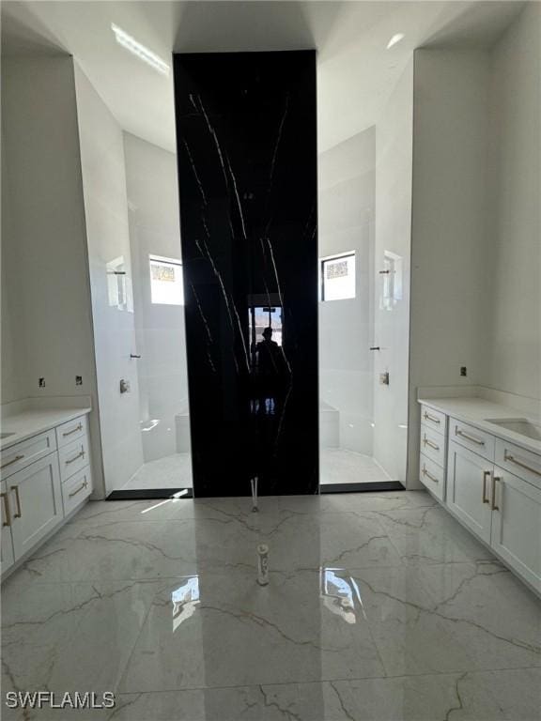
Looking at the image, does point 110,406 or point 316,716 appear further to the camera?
point 110,406

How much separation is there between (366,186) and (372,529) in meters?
3.30

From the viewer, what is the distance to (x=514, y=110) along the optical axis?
7.73ft

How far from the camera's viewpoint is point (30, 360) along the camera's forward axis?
2729mm

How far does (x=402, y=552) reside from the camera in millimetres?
2086

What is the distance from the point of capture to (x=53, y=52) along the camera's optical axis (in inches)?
97.7

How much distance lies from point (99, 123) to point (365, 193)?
8.58 ft

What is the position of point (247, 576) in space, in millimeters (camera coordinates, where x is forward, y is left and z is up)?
(1899, 129, -1215)

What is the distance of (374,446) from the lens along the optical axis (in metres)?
3.70

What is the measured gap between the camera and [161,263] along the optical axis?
3.90 meters

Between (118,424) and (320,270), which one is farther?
(320,270)

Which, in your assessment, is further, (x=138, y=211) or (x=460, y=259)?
(x=138, y=211)

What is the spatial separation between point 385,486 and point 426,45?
346 cm

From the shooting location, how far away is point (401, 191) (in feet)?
9.43

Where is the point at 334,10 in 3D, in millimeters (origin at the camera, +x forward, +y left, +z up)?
(2191, -417, 2266)

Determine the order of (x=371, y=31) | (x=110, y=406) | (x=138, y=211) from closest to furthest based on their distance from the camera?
(x=371, y=31), (x=110, y=406), (x=138, y=211)

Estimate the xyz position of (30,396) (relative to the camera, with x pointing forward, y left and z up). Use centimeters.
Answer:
(272, 193, -29)

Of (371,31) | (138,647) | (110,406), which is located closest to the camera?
(138,647)

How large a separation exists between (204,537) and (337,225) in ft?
11.1

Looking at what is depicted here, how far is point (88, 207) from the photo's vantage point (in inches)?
107

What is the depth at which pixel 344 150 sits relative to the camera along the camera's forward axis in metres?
3.72

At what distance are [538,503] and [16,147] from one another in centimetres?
409

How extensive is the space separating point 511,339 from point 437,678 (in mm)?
2096
